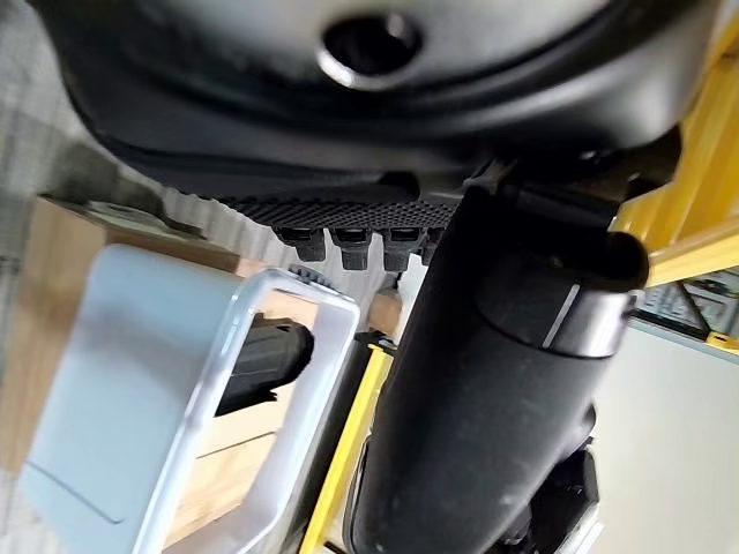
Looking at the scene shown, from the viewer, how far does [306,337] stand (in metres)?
0.659

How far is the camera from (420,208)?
0.085 metres

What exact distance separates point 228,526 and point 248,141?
83.5 cm

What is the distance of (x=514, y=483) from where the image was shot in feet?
0.229

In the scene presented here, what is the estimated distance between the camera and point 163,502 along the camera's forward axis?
0.449m

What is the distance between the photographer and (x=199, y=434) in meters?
0.448

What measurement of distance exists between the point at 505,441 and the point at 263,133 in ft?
0.219

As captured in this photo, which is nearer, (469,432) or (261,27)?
(261,27)

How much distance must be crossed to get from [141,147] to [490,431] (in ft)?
0.258

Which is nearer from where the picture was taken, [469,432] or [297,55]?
[297,55]

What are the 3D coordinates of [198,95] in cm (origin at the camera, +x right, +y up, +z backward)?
(-2.5, 2.7, -4.7)

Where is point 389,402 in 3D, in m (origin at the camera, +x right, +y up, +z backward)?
(0.002, -0.024, -0.078)

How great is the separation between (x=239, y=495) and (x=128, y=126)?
0.856m

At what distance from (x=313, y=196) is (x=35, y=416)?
0.779m

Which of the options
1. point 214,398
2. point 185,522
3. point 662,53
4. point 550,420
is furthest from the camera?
point 185,522

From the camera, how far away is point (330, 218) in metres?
0.094

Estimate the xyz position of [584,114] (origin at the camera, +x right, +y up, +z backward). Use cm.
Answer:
(2.6, 2.3, -4.4)

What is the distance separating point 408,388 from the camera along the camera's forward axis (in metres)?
0.072

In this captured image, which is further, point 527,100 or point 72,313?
point 72,313

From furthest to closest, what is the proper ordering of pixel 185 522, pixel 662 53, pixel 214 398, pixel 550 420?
pixel 185 522 → pixel 214 398 → pixel 550 420 → pixel 662 53

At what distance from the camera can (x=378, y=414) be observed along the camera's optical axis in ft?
0.282

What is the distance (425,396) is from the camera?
68 mm

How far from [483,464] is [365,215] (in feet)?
0.206
